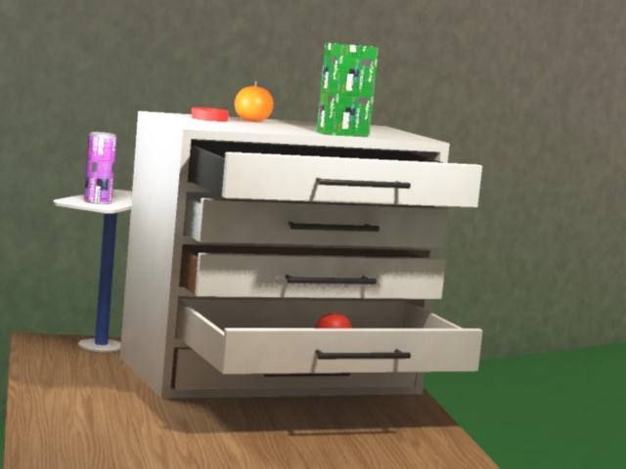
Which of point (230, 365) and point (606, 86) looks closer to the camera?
point (230, 365)

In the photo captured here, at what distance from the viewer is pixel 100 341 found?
9.762 ft

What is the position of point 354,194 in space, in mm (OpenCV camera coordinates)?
(71, -67, 2542)

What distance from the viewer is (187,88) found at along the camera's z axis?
570.8 cm

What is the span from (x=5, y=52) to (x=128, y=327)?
8.376 ft

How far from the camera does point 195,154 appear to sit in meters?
2.61

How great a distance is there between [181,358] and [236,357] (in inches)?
9.43

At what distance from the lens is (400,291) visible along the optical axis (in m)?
2.72

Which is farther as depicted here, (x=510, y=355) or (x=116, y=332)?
(x=510, y=355)

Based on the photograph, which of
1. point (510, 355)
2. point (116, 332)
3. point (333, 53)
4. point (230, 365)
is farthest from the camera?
point (510, 355)

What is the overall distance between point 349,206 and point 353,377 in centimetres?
34.3

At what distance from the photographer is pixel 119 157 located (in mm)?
5567

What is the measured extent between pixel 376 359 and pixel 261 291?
0.782ft

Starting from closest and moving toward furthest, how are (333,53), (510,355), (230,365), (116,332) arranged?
1. (230,365)
2. (333,53)
3. (116,332)
4. (510,355)

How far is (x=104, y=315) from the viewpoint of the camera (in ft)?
9.74

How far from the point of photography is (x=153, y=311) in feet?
8.94

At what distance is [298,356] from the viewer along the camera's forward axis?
2483 mm

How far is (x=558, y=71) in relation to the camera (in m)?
7.07

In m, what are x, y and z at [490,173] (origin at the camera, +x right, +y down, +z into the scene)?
(0.818, -0.282, 6.894)

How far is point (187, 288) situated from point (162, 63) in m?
3.10

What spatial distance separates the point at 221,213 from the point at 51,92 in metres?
2.90

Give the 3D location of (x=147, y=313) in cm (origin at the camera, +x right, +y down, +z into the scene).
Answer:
(-30.6, 14.5, 275.8)
